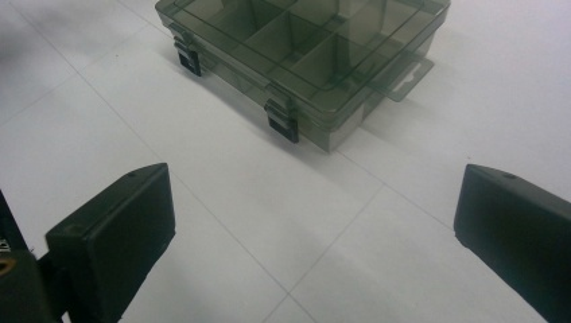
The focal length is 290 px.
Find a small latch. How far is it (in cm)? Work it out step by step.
Location: (282, 123)
Edges: (264, 106), (298, 137)
Size in the image = sqrt((298 - 264)^2 + (137 - 106)^2) = 46 px
Physical size ≈ 3.4 cm
Distance from the camera = focal length * physical size / size in the image = 290 * 3.4 / 46 = 21.4 cm
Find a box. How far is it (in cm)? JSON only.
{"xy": [318, 57], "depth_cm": 20.1}
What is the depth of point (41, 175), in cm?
24.3
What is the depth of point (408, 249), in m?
0.174
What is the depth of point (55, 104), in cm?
28.3
